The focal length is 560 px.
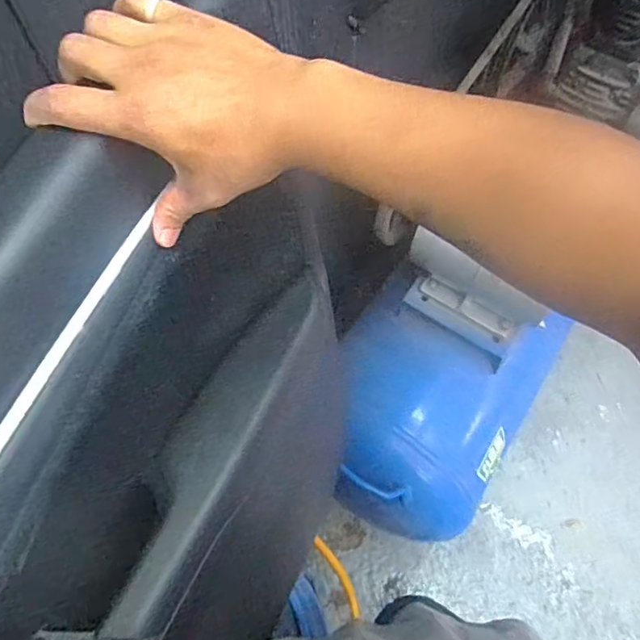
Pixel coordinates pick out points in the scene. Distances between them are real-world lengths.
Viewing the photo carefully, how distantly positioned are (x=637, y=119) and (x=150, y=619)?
40.06 inches

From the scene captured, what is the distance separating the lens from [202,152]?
1.070 ft

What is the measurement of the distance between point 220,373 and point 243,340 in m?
0.04

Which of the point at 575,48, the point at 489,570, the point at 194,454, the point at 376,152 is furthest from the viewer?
the point at 489,570

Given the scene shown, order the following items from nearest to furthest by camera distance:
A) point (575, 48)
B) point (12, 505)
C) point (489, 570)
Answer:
1. point (12, 505)
2. point (575, 48)
3. point (489, 570)

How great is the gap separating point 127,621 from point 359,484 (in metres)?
0.49

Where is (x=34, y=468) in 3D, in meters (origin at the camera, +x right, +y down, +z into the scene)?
(-0.174, 0.090, 0.357)

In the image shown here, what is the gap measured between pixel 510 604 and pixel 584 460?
40.1cm

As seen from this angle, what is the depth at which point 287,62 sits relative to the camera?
320 millimetres

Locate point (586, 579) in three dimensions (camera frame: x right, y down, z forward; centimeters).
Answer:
(62.8, 60.8, 130.4)

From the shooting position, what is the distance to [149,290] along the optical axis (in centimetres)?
40.6

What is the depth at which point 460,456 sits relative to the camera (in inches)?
38.50

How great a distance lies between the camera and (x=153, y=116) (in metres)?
0.31

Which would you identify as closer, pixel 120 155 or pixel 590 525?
pixel 120 155

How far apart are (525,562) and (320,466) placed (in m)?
0.76

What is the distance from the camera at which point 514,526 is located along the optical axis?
54.23 inches

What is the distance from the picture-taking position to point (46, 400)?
0.35 meters

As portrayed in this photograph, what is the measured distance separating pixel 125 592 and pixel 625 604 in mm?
1257

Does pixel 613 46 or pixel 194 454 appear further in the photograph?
pixel 613 46

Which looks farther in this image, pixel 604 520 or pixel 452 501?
pixel 604 520

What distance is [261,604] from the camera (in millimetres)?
741

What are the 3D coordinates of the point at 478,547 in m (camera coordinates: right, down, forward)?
(0.386, 0.545, 1.348)

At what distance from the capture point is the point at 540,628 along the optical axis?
127.7 centimetres
